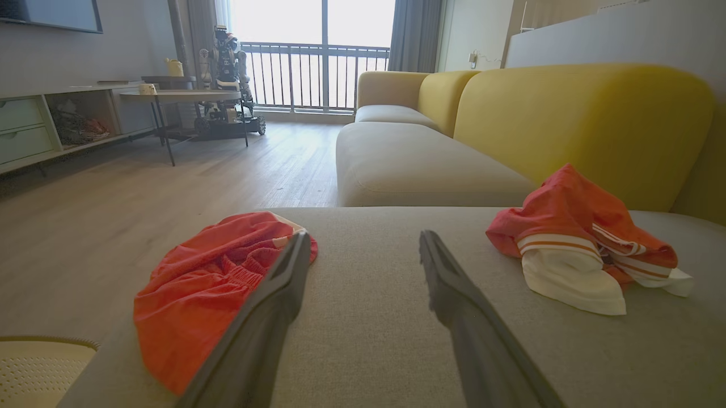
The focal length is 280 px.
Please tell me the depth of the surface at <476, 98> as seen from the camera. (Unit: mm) Estimated at 1397 mm.
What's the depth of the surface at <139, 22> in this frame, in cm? The camera is 244.8 cm from the surface at <139, 22>.
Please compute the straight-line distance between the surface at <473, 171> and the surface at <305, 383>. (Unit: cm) Best guess: 75.9 cm.
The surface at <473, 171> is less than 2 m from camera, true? yes
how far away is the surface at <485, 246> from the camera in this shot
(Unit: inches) It's about 15.3 in away.
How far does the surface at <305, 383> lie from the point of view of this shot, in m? Approximately 0.219 m.
